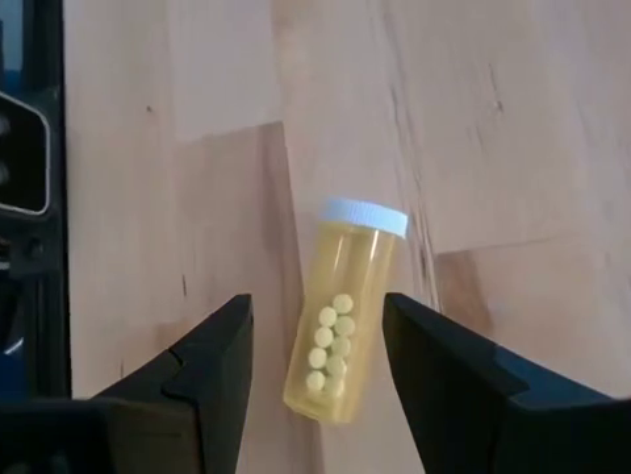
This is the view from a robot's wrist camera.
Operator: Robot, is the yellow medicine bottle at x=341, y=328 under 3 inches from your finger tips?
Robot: yep
